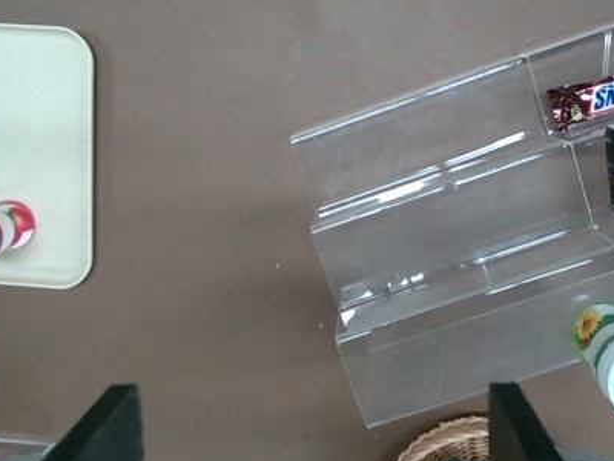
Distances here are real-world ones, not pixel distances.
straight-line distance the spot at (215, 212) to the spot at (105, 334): 0.175 m
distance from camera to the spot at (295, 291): 0.625 m
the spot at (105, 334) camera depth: 0.661 m
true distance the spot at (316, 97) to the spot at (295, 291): 0.195 m
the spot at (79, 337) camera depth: 0.666 m
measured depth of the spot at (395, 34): 0.554 m
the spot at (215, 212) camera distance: 0.615 m
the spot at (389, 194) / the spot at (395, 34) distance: 0.151 m
